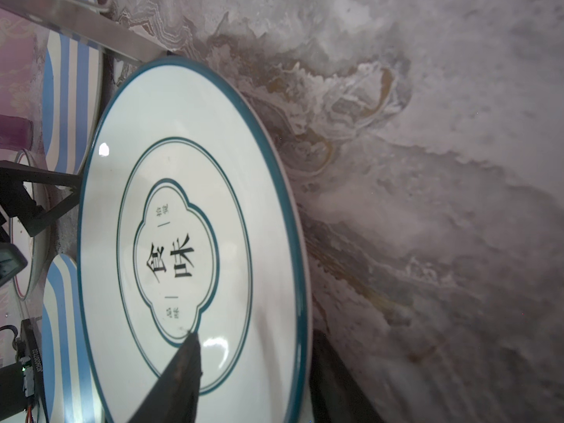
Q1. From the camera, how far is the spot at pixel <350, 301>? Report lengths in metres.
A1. Approximately 0.095m.

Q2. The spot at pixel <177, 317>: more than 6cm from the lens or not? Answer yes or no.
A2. yes

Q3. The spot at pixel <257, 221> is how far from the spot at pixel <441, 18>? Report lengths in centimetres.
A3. Looks like 8.2cm.

